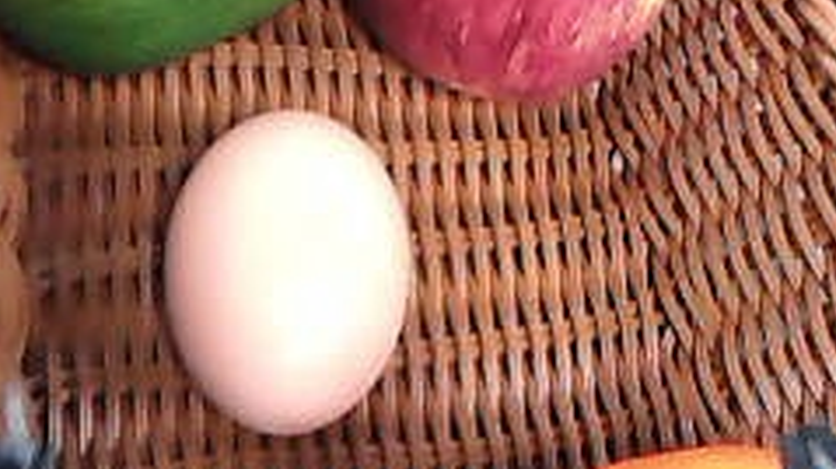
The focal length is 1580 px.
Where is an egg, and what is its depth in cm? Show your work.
Position in the image: (288, 271)
Edges: (290, 110), (290, 435)
Span in pixels = 435 - 110 = 325 px
Actual span: about 5.8 cm
Depth = focal length * actual span / span in pixels = 1580 * 5.8 / 325 = 28.2 cm
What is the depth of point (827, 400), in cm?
29.9
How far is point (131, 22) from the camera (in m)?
0.29
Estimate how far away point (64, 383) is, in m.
0.29
